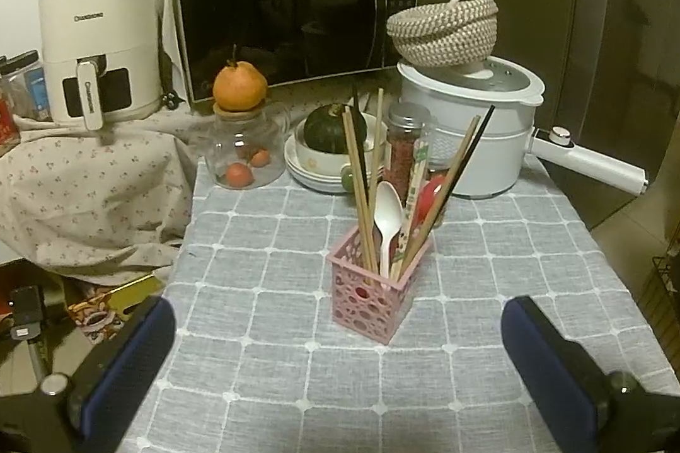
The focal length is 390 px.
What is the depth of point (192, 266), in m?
0.46
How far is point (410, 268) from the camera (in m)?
0.34
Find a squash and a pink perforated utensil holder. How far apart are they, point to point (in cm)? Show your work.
Squash: pixel (239, 84), depth ≈ 52.1 cm
Pink perforated utensil holder: pixel (369, 303), depth ≈ 35.6 cm
Offset across the image ≈ 30.6 cm
Depth offset = 52.1 - 35.6 = 16.5 cm
Straight-line distance = √(offset across the image² + depth offset²) = √(30.6² + 16.5²) = 34.8 cm
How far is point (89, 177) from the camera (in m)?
0.57
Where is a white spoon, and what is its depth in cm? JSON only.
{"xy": [386, 201], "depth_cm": 37.6}
